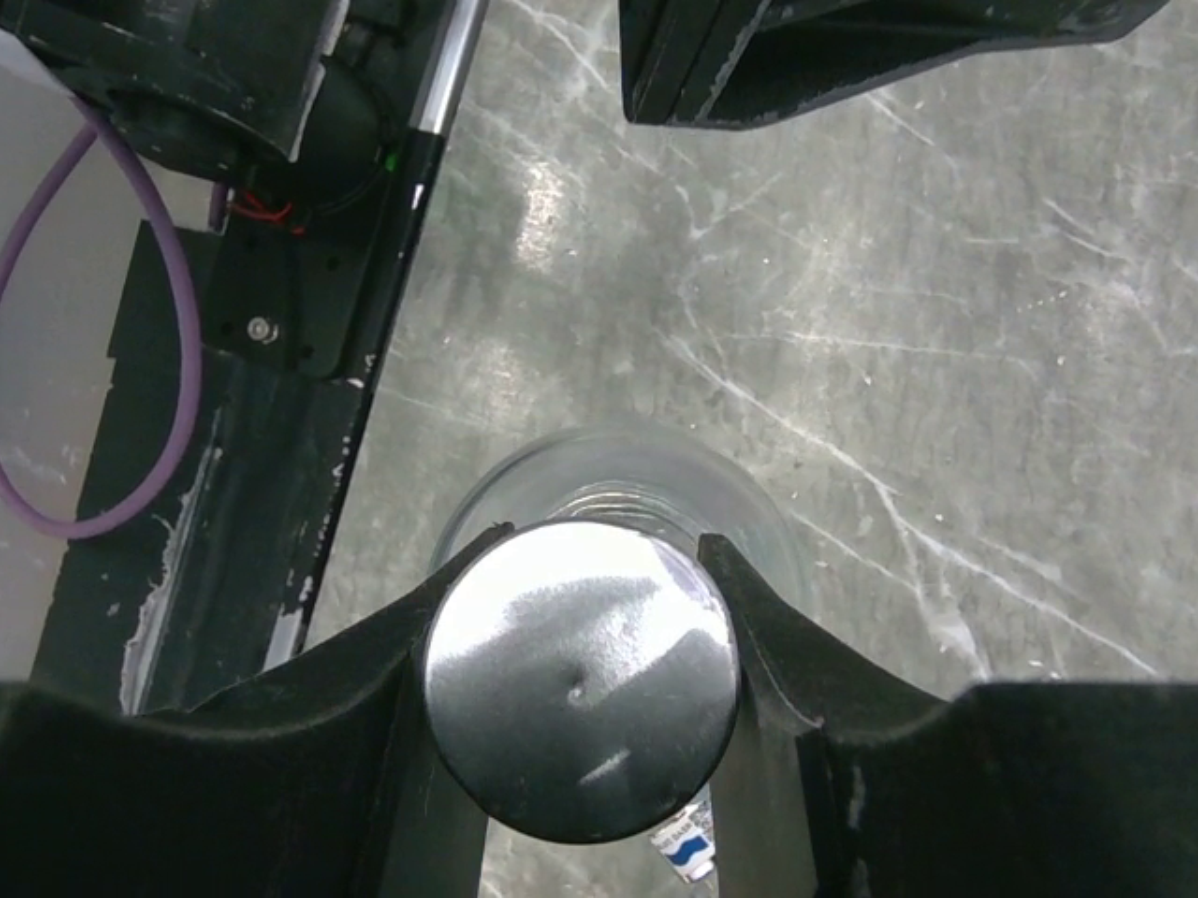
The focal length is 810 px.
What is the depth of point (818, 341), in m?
0.334
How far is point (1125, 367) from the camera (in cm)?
31.9
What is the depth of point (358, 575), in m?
0.355
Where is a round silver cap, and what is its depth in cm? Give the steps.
Position in the image: (579, 653)
Endpoints: (581, 521), (581, 842)
Size in the image = 842 - 521 = 321 px
True size ≈ 3.5 cm
Distance = focal length * true size / size in the image = 810 * 3.5 / 321 = 8.8 cm
